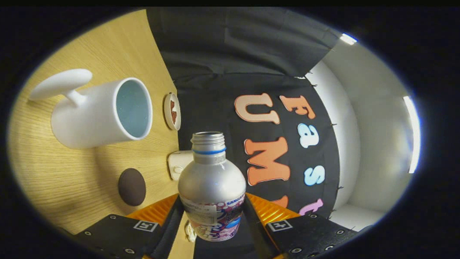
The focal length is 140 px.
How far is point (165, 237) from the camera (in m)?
0.072
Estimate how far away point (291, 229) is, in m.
0.063
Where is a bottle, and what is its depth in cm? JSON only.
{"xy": [212, 182], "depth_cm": 10.8}
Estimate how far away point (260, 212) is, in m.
0.097
